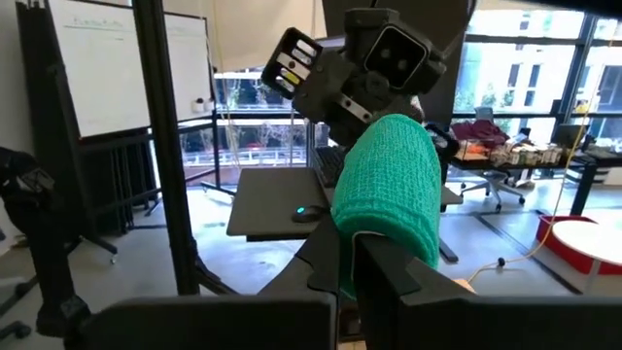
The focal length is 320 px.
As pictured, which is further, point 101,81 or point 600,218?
point 600,218

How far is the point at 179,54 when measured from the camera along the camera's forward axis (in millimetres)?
2723

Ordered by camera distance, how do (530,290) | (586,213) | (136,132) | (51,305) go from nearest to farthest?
1. (51,305)
2. (530,290)
3. (136,132)
4. (586,213)

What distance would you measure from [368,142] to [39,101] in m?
2.96

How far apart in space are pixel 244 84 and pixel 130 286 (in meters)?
2.13

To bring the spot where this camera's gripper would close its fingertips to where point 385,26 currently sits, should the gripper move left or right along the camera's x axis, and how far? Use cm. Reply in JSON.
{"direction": "right", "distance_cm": 4.6}

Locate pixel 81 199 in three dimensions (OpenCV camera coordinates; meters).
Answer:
(-1.753, 0.180, 2.301)

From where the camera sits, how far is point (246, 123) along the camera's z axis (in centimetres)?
338.3

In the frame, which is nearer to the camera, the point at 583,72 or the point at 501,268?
the point at 501,268

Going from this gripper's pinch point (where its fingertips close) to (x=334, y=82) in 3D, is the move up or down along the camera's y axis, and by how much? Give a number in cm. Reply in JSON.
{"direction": "up", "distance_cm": 9.6}

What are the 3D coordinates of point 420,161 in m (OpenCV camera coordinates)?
(0.036, -0.005, 0.109)

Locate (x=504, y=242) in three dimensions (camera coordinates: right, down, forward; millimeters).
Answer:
(1593, 567, 2626)

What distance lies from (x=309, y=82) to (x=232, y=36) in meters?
3.13

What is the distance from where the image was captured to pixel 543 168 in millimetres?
2199

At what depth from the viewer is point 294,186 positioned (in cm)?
129.8

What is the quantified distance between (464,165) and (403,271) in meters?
2.39

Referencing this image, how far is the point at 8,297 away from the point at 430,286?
8.807 feet

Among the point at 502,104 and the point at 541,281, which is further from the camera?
the point at 502,104

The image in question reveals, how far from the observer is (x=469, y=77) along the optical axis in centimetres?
346.8

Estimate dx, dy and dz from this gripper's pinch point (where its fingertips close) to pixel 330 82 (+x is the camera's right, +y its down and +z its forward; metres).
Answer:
(0.001, -0.096, 0.150)

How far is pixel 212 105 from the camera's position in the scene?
314.5cm

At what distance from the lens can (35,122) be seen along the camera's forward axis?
2.28m

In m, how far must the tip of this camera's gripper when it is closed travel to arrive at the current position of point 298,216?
0.94

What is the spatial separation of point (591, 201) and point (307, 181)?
3.42 meters

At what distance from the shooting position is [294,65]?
0.888 ft

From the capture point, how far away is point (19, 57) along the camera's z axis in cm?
224.0

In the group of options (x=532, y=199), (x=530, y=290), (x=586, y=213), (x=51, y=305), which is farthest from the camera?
(x=532, y=199)
